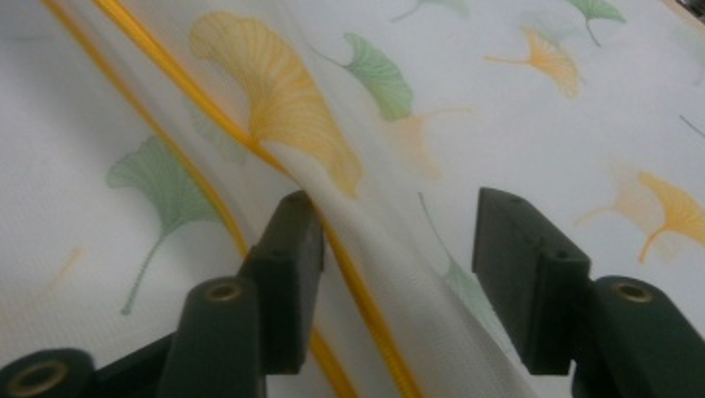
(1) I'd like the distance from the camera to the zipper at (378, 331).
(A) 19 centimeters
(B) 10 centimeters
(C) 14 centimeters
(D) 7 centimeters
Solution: (B) 10 centimeters
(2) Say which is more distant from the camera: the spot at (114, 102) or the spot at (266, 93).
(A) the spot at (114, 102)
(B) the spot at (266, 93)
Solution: (A) the spot at (114, 102)
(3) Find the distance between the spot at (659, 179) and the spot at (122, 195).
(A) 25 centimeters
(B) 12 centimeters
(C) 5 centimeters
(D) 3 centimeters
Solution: (A) 25 centimeters
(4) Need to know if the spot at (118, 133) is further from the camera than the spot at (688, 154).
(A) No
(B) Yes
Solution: (A) No
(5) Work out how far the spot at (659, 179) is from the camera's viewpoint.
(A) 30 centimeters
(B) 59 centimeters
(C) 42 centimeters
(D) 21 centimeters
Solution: (D) 21 centimeters
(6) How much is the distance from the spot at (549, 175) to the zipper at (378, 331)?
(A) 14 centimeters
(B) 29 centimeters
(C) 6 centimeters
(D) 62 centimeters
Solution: (A) 14 centimeters
